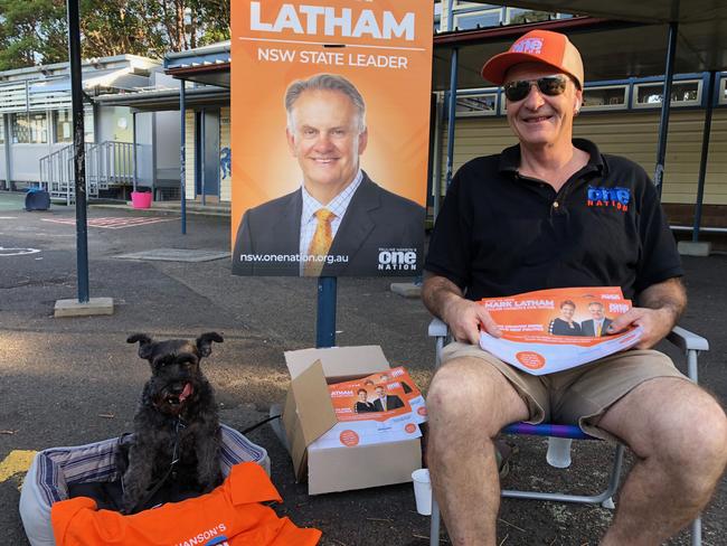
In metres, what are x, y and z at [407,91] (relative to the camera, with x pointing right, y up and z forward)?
(0.22, 0.90, 2.93)

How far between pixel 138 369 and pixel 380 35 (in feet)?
8.79

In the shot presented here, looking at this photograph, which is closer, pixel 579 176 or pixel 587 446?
pixel 579 176

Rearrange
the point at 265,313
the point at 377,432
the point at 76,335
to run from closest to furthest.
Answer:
the point at 377,432, the point at 76,335, the point at 265,313

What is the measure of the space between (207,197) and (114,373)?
1403 cm

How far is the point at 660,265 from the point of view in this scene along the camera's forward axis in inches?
88.7

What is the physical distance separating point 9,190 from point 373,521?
2527 cm

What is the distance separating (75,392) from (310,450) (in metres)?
1.90

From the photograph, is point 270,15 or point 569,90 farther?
point 270,15

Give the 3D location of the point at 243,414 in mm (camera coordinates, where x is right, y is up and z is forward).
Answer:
(-686, -807, 3367)

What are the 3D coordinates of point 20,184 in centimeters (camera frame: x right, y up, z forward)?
(-1355, 351, 2331)

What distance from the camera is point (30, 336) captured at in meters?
4.72

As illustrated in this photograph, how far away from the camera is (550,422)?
210 cm

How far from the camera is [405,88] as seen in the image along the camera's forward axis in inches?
115

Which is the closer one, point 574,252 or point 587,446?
point 574,252

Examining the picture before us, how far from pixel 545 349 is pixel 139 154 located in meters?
18.6

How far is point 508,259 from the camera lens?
7.43 ft

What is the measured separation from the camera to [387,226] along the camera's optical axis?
3.03m

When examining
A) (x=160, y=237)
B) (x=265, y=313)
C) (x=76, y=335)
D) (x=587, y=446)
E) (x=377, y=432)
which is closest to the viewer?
(x=377, y=432)

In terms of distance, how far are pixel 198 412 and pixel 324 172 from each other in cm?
127

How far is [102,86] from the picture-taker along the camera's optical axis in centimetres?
1875

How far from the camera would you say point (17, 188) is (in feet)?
76.8

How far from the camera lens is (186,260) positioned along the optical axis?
8.59 m
